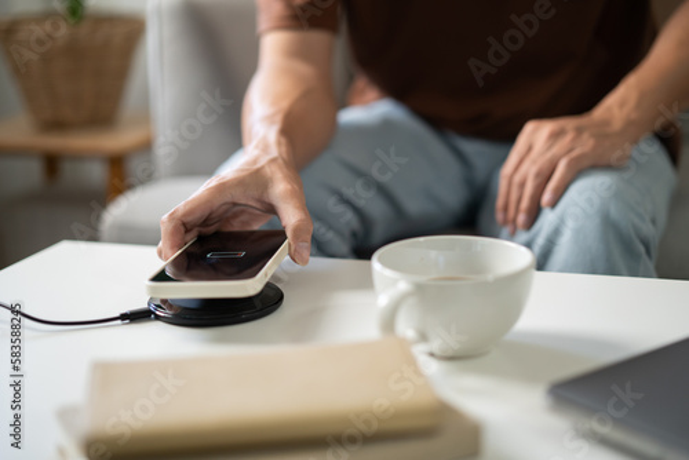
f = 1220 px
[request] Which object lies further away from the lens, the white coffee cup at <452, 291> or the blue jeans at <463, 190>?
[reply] blue jeans
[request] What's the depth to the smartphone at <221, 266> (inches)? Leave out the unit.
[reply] 33.4
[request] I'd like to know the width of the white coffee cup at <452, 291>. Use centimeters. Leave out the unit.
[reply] 9.4
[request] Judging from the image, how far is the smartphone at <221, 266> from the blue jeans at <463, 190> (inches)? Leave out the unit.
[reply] 17.7
